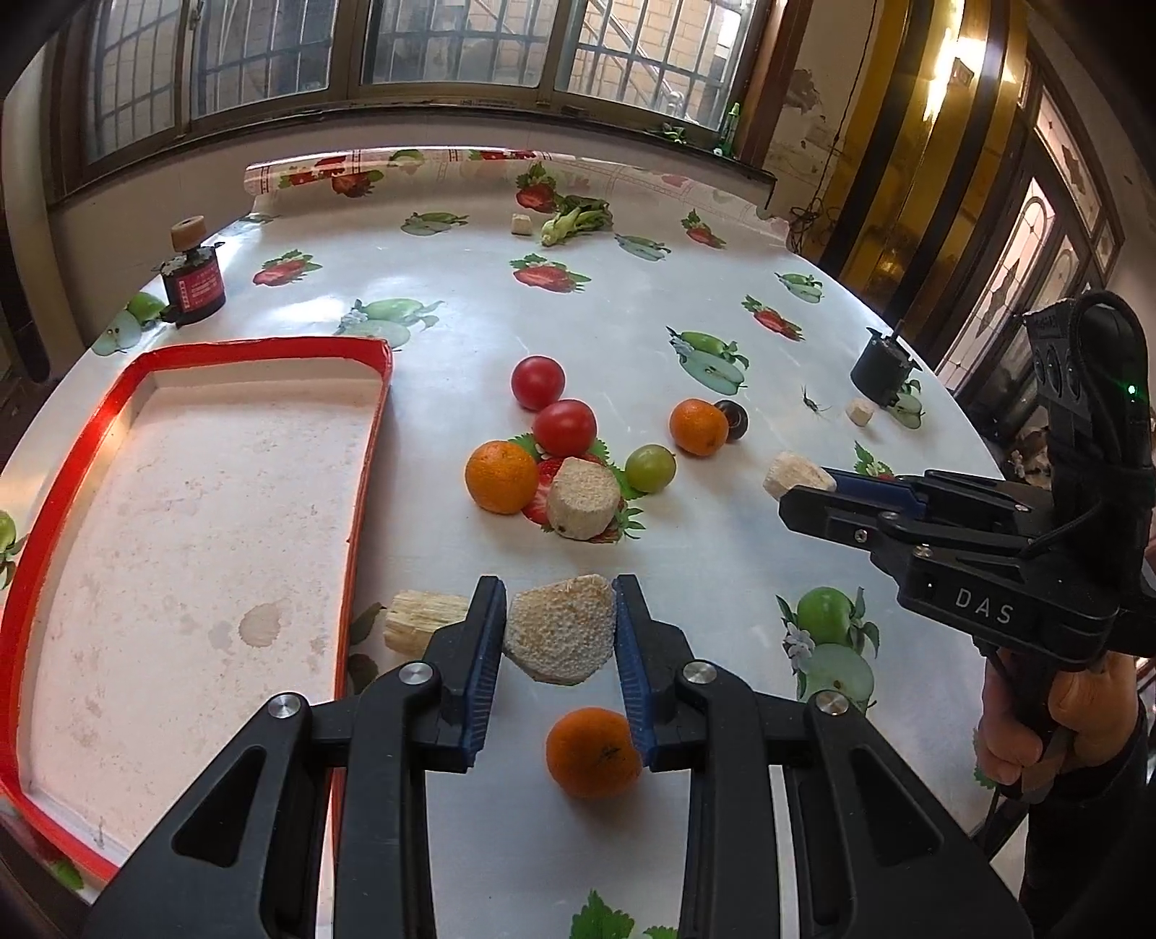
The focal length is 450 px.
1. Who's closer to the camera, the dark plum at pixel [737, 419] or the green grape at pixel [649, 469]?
the green grape
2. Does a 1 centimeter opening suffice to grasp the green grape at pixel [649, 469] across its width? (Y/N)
N
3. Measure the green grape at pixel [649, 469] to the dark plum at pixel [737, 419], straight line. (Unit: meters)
0.09 meters
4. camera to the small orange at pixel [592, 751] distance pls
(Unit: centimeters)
13 centimeters
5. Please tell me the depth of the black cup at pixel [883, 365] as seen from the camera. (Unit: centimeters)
36 centimeters
